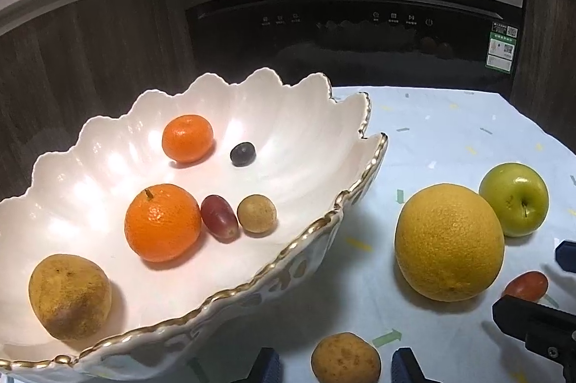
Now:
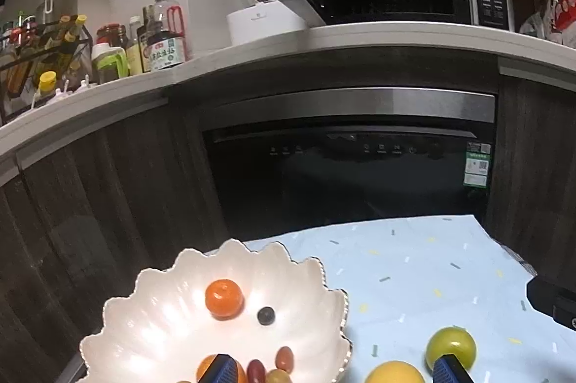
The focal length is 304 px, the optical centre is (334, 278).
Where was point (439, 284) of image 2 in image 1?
[471, 142]
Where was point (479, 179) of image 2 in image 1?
[502, 63]
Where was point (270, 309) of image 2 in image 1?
[249, 145]
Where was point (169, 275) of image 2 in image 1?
[122, 120]
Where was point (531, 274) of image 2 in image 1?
[574, 156]
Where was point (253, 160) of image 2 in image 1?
[240, 33]
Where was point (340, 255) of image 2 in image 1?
hidden
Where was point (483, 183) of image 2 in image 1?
[507, 68]
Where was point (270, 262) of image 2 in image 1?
[254, 92]
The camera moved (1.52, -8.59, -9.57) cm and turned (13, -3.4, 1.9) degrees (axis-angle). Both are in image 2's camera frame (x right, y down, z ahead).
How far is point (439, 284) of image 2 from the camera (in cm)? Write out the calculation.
In image 1: (471, 142)
Lens distortion: too large to triangulate
Estimated depth ~ 36.7 cm
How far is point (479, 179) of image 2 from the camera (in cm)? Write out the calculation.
In image 1: (502, 63)
Lens distortion: too large to triangulate
Estimated depth ~ 48.2 cm
